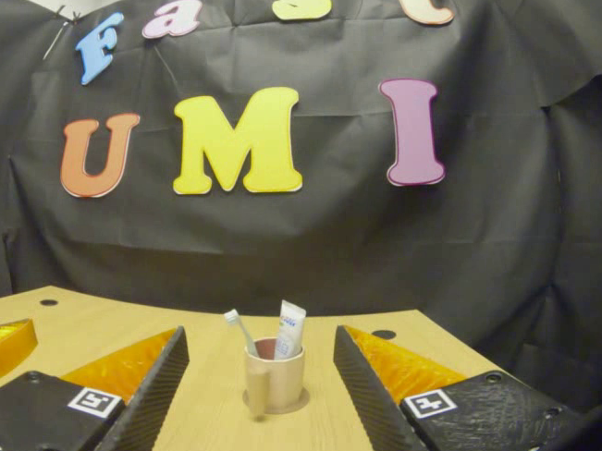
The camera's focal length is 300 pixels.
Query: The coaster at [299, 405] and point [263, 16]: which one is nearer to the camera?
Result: coaster at [299, 405]
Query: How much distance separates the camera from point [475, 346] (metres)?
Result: 0.671
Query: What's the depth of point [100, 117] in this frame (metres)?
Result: 0.754
